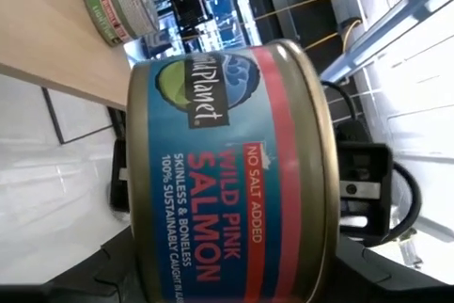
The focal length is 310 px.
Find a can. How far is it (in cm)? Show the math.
Position in the image: (234, 196)
Edge pixels: (129, 188), (338, 169)
Apparent size = sqrt((338 - 129)^2 + (188 - 169)^2) = 210 px
Actual size: about 4.8 cm
Depth = focal length * actual size / apparent size = 310 * 4.8 / 210 = 7.1 cm
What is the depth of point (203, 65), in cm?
8.1
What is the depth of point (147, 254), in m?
0.073
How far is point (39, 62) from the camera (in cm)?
22.5
